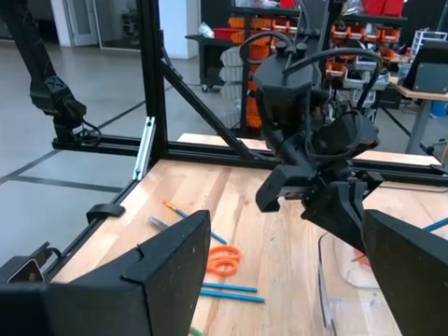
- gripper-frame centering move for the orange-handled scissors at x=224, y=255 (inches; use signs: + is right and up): -2.4, -9.2
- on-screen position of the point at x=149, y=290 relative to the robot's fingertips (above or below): below
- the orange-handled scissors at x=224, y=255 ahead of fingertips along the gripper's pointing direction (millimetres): 294
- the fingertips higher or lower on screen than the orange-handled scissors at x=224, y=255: higher
